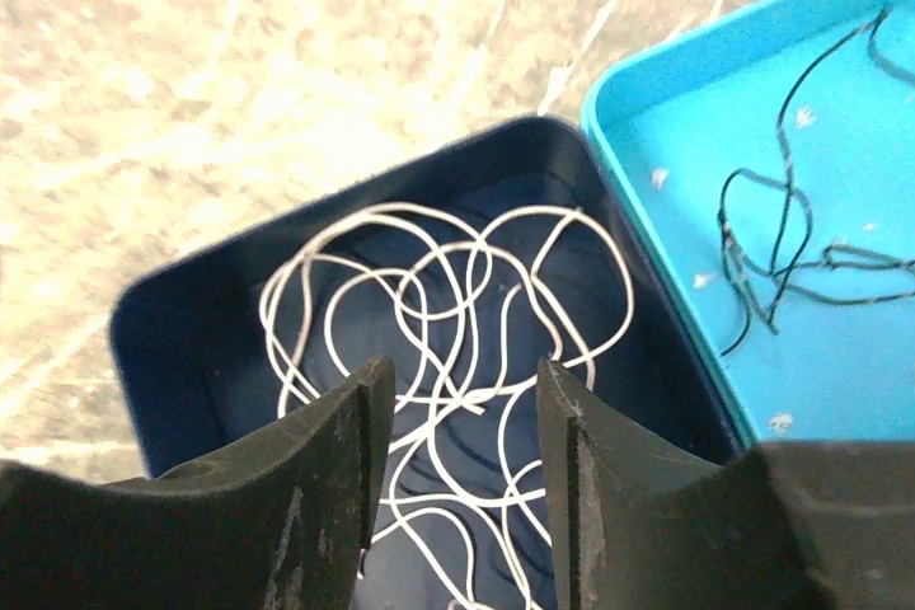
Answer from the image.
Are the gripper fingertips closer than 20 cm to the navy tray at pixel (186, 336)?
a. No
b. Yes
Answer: b
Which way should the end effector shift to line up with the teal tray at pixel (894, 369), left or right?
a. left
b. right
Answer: b
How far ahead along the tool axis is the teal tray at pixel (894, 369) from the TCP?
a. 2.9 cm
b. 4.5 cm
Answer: b
